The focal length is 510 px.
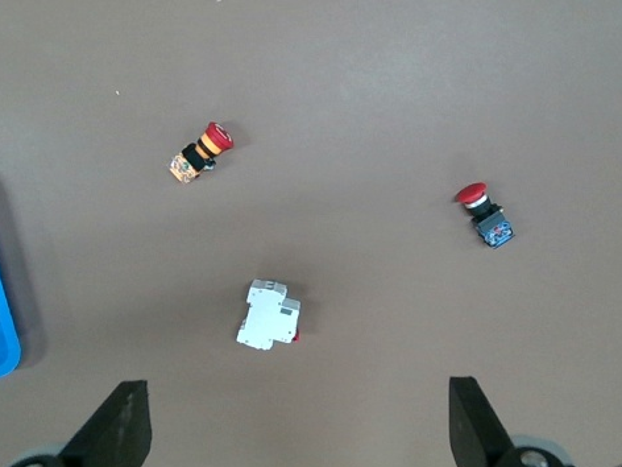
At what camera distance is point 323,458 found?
710mm

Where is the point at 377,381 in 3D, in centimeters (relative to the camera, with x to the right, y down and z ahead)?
(8.9, 19.6, 68.6)

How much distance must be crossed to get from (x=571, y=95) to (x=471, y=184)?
16.3 cm

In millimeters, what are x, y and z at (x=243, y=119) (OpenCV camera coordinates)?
(-83, -140, 622)

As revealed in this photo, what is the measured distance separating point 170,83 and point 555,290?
553 millimetres

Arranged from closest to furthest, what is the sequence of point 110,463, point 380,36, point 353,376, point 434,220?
point 110,463 → point 380,36 → point 434,220 → point 353,376

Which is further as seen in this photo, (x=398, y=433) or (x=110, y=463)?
(x=398, y=433)

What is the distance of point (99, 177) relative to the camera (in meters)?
0.643

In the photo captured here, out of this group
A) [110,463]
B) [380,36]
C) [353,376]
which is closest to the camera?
[110,463]

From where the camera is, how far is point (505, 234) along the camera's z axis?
2.008 ft

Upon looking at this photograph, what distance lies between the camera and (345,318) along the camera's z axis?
669 mm

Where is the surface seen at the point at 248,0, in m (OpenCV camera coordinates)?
(-0.075, -0.277, 0.593)

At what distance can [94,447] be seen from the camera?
120mm

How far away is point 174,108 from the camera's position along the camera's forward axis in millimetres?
622

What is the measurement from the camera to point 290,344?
0.679 m

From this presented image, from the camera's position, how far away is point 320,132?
2.040 ft

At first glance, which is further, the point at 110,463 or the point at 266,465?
the point at 266,465

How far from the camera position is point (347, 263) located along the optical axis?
2.145ft

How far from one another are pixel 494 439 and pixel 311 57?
0.554 meters

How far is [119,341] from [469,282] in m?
0.462

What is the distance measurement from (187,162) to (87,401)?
35.7 centimetres

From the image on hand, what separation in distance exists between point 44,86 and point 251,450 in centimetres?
54.0

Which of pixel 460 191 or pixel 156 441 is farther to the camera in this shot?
pixel 156 441
